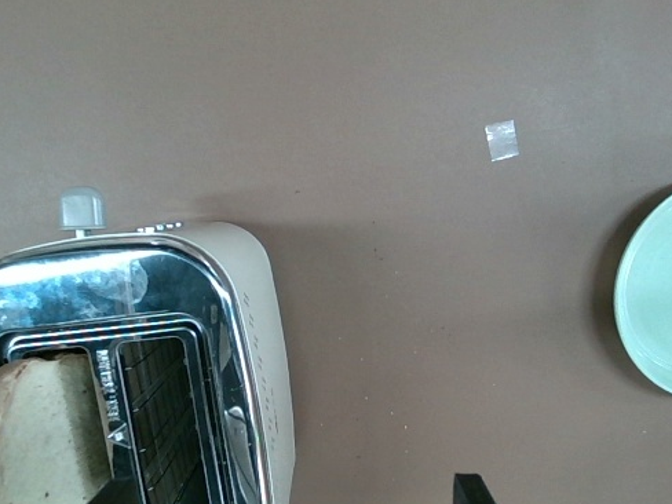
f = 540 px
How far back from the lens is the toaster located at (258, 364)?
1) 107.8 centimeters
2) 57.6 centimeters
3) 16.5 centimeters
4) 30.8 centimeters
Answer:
4
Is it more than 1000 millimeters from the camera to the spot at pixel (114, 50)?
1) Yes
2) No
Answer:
2
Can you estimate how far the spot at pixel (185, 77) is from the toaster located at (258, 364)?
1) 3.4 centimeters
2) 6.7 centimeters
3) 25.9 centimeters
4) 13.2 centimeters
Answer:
3
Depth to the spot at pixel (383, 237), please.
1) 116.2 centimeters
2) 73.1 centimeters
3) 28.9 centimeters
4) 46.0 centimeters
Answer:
4
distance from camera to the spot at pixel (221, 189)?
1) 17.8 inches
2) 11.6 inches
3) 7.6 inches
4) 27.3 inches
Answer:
1
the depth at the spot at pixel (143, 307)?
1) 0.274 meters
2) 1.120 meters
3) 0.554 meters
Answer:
1
